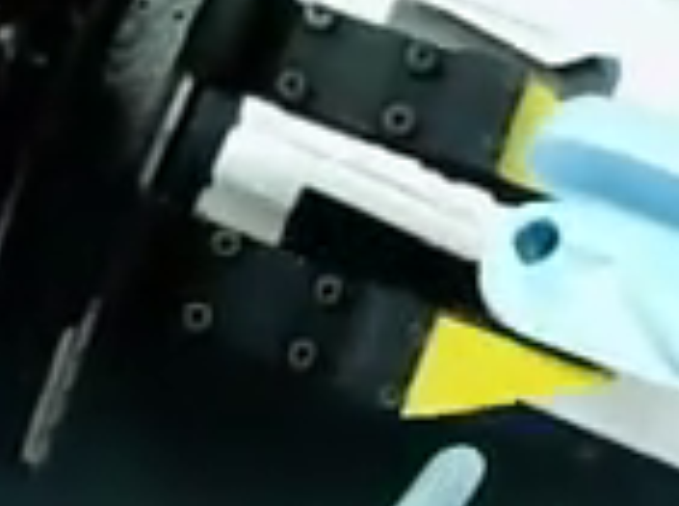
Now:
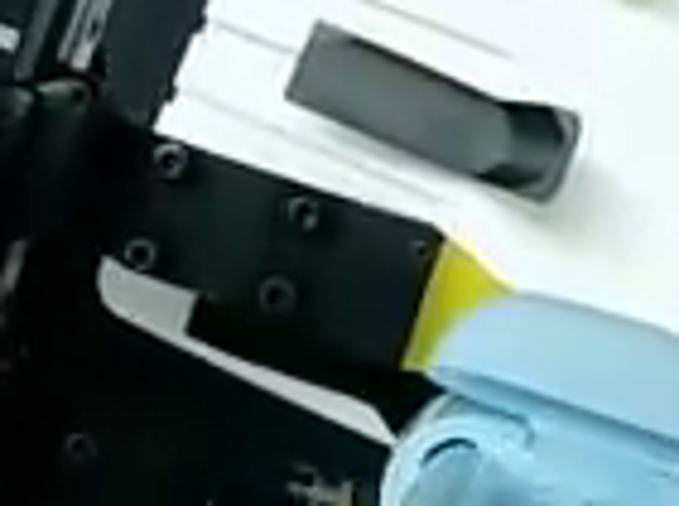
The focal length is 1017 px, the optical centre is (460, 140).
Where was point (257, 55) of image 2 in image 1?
hidden
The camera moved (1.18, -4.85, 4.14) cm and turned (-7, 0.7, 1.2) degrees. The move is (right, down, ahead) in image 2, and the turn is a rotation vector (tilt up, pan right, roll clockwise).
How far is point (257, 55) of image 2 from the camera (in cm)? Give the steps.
Same point in image 1: hidden, so can't triangulate
Estimated depth ~ 26.1 cm
